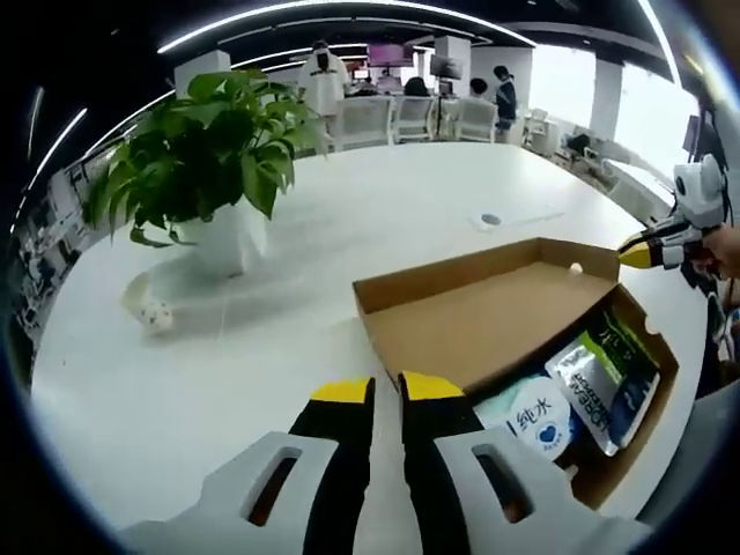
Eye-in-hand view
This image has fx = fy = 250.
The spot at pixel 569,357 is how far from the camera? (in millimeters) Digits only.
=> 166
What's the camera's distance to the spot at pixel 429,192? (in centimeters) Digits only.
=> 54.1
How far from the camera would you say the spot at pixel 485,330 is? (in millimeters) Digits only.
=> 202
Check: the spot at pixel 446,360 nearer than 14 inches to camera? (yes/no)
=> yes
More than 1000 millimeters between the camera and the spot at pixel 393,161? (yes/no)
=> no
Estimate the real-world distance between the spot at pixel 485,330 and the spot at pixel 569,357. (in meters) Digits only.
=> 0.093
